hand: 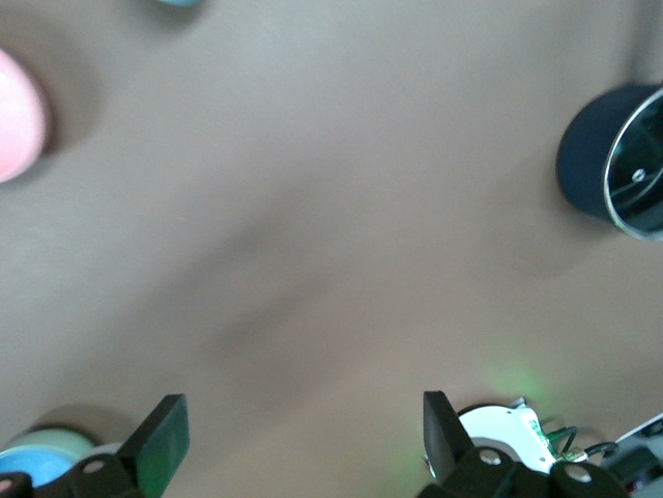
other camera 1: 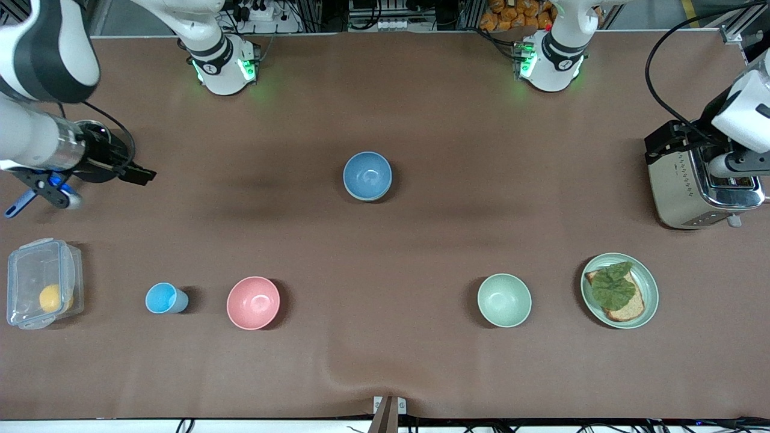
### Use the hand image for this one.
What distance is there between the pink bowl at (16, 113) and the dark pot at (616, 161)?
approx. 60 centimetres

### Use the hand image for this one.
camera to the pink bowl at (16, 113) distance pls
approx. 38 centimetres

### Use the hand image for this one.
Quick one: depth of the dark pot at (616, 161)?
approx. 41 centimetres

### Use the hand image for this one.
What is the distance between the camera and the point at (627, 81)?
approx. 45 centimetres

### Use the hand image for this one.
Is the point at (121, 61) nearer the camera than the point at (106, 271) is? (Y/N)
Y

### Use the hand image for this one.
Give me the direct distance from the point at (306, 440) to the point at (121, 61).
approx. 54 centimetres

